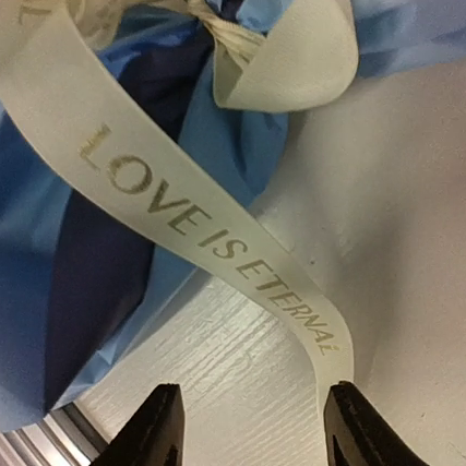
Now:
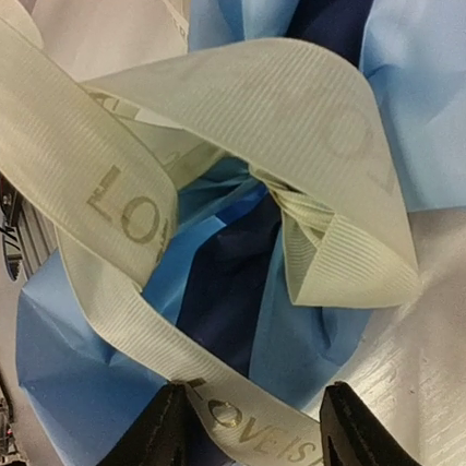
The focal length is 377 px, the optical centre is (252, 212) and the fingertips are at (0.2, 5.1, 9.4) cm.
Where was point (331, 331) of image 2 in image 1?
[247, 153]
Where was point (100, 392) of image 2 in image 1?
out of view
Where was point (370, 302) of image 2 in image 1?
[300, 100]
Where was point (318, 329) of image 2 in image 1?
[234, 153]
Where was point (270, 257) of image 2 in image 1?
[195, 83]
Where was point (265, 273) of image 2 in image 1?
[188, 100]
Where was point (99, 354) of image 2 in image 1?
out of view
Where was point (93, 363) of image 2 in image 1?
out of view
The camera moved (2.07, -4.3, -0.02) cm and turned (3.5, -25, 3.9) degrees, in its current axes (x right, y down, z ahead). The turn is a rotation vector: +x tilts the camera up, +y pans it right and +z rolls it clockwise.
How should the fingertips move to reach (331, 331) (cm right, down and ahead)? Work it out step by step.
In image 1: (247, 153)
Lens distortion: small
With the camera's turn undone = (247, 153) rotated by (-3.5, 25, -3.9) degrees = (417, 167)
Parallax in y = 167 - 331 = -164 px
Pixels from centre = 167 - 212 = -45 px
Depth = (focal length · move down - pixels from centre · move ahead) / parallax = (377 · (-4.3) - (-45) · (-0.02)) / (-164) = (-1621.1 - 0.9) / (-164) = -1622 / (-164) = 9.9 cm
Right of the camera ≈ 2.2 cm
Down from the camera ≈ 3.3 cm
Offset = (right, down, depth) - fingertips = (2.2, 3.3, 9.9) - (0.2, 5.1, 9.4) = (2.0, -1.8, 0.5) cm
Would the fingertips close on that exact spot? maybe
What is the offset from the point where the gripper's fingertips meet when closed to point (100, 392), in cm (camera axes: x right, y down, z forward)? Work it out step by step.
In image 1: out of view, so can't triangulate
Depth ≈ 13.8 cm
Right of the camera ≈ -6.4 cm
Down from the camera ≈ 7.6 cm
Offset = (right, down, depth) - fingertips = (-6.4, 7.6, 13.8) - (0.2, 5.1, 9.4) = (-6.6, 2.5, 4.4) cm
Would the fingertips close on that exact spot? no
